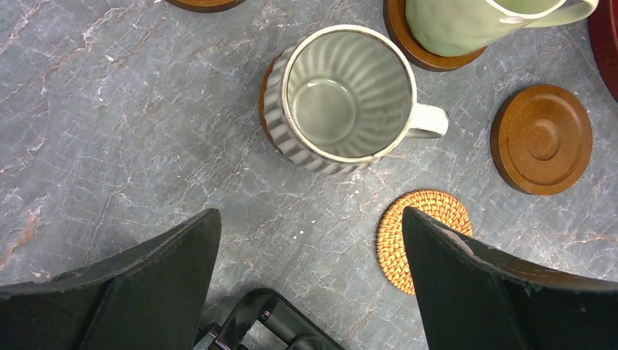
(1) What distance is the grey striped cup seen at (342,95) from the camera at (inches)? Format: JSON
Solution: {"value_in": 10.5}
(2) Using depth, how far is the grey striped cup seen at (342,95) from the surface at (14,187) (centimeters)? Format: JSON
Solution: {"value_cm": 26.4}
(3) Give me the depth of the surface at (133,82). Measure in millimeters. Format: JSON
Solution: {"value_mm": 250}
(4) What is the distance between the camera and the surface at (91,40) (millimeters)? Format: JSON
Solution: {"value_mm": 243}
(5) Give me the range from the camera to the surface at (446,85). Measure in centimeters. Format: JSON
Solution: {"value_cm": 29.9}
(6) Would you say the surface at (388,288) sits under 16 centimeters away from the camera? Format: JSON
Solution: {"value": false}
